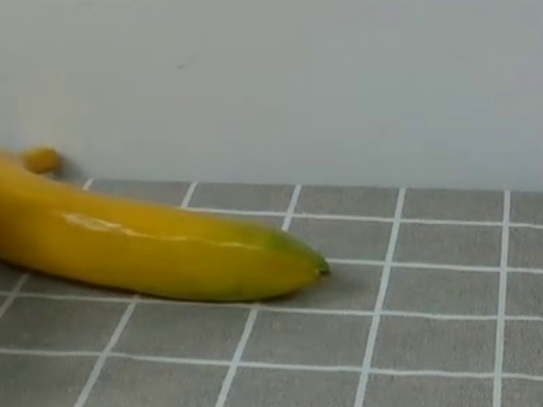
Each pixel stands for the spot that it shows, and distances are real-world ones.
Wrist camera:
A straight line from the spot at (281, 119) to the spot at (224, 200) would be 4.3cm long.
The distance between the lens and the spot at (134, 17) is 54.0cm.
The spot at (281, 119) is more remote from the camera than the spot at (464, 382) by 14.2cm.
